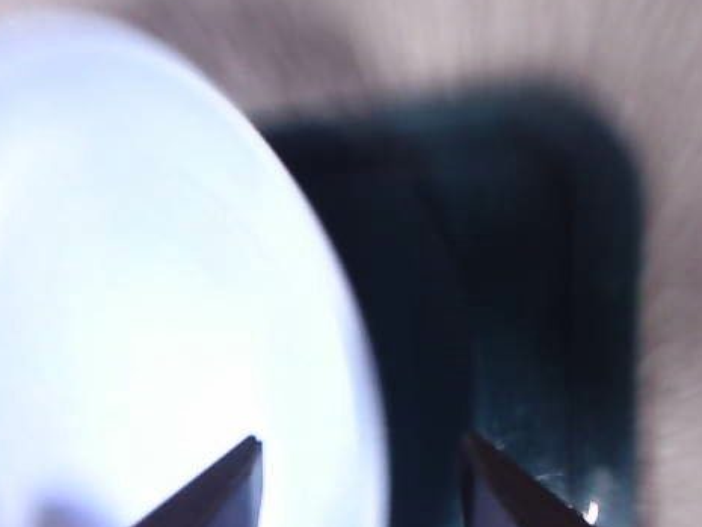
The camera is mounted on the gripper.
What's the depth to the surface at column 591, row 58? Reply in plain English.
The surface at column 591, row 58 has a depth from the camera of 15.1 cm.
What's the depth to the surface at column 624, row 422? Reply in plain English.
The surface at column 624, row 422 has a depth from the camera of 14.7 cm.
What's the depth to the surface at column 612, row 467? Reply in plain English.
The surface at column 612, row 467 has a depth from the camera of 14.7 cm.
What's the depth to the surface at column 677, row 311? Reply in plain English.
The surface at column 677, row 311 has a depth from the camera of 14.3 cm.
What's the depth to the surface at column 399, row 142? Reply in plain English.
The surface at column 399, row 142 has a depth from the camera of 16.9 cm.
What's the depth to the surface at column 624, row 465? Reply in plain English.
The surface at column 624, row 465 has a depth from the camera of 14.7 cm.
